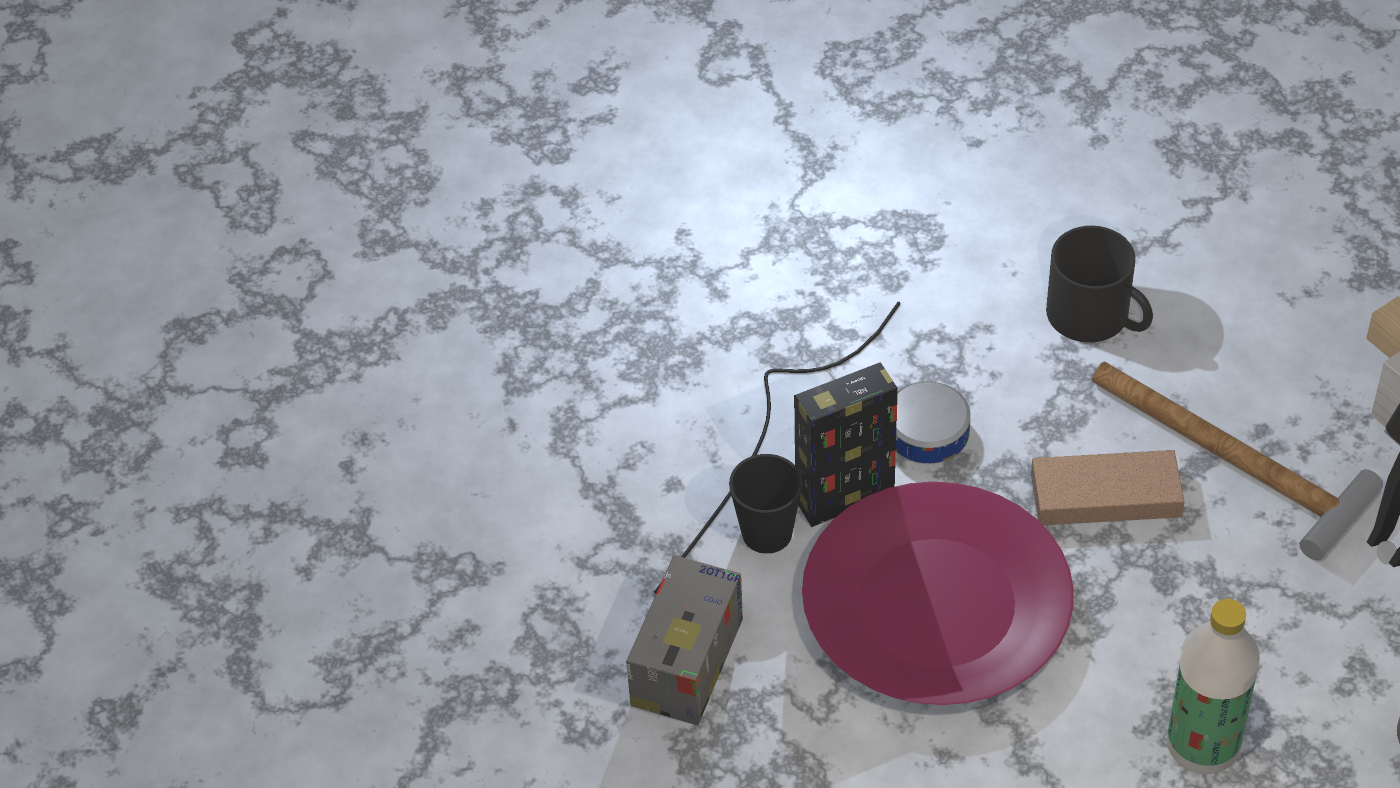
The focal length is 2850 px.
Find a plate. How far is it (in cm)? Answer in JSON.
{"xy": [937, 593], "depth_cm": 277.9}
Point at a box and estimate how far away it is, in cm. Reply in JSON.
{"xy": [845, 441], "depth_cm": 275.4}
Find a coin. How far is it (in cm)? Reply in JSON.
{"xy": [1386, 551], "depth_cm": 260.9}
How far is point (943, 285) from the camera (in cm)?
303.0
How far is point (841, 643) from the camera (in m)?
2.73
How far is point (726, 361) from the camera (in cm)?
297.6
